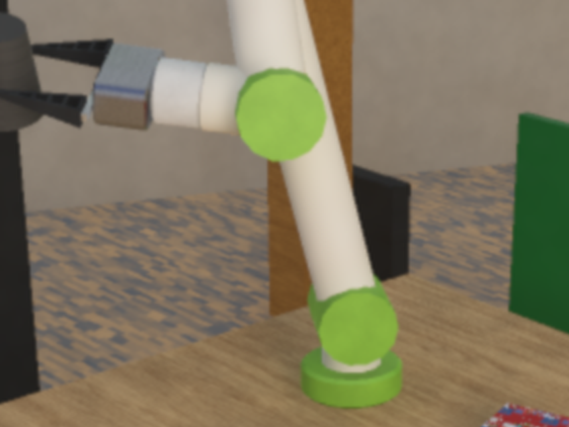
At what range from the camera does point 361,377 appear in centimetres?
159.0

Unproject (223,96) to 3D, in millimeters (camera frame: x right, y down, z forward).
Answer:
(-57, -114, 1440)

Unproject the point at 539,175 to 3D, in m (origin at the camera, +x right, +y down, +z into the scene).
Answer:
(0.370, -0.057, 2.078)

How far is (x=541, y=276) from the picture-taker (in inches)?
83.24

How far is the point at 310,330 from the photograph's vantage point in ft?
5.932

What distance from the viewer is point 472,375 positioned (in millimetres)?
1673

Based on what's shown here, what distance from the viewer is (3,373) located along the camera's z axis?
2400mm

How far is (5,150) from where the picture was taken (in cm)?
230.9

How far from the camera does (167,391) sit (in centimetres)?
164.6

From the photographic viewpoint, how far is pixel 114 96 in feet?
4.709

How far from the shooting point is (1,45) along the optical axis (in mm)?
1445
